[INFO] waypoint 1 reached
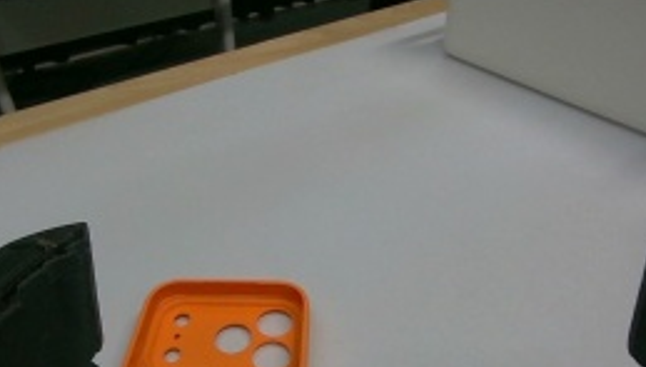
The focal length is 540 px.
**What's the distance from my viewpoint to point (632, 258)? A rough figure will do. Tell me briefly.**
About 29 cm from the camera.

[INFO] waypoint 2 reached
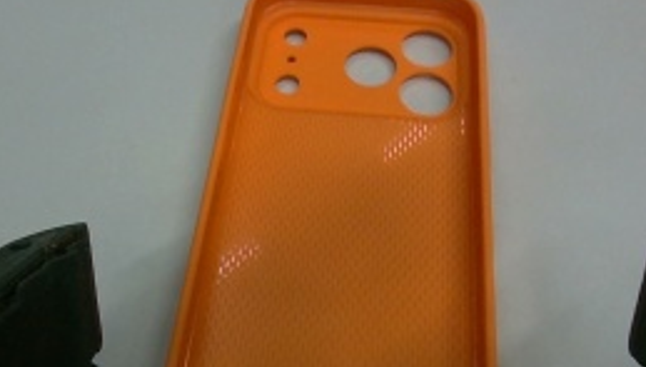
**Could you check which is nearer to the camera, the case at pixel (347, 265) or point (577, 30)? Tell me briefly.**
The case at pixel (347, 265) is the nearer one.

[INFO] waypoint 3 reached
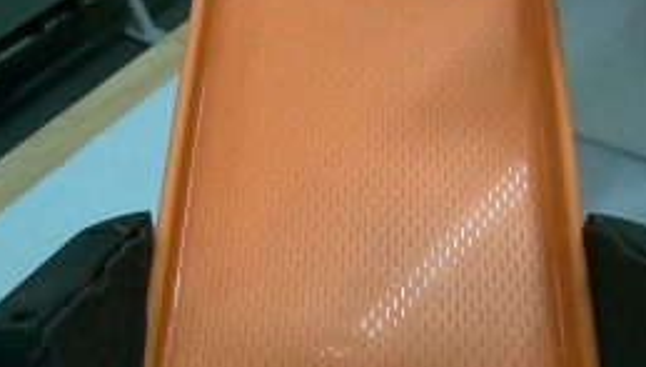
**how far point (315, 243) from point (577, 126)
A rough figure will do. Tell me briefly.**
Around 24 cm.

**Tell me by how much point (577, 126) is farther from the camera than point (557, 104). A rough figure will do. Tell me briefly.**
Roughly 19 cm farther from the camera.

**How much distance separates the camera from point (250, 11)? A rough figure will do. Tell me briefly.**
About 12 cm from the camera.

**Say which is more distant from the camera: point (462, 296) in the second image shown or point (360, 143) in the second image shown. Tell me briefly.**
That would be point (360, 143) in the second image shown.

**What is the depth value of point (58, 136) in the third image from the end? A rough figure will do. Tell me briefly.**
I'd estimate 40 cm.

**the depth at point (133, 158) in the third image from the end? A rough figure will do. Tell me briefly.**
Close to 37 cm.

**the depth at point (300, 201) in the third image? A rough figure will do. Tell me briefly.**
Depth: 10 cm.

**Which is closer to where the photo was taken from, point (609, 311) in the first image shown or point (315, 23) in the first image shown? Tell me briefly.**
That would be point (609, 311) in the first image shown.

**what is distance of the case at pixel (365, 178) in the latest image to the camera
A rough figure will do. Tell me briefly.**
10 cm.

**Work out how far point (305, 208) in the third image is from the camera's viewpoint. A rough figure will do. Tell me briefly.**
Approximately 10 cm.

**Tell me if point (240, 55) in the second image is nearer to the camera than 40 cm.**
yes

